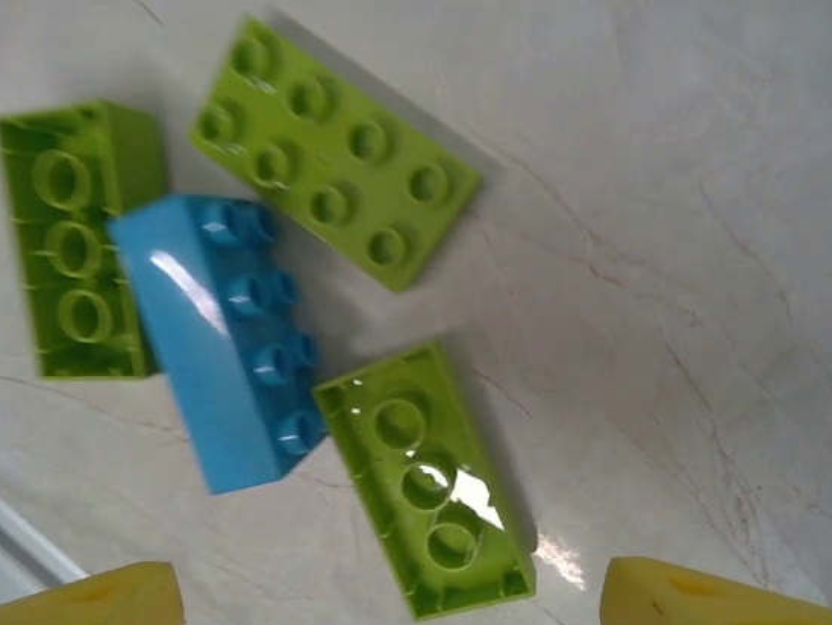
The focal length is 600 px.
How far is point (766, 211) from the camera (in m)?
0.120
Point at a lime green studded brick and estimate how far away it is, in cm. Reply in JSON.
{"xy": [317, 147], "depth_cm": 13.2}
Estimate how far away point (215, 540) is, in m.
0.175
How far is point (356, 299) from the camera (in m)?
0.147
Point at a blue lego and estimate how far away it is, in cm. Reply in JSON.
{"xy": [215, 302], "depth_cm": 12.3}
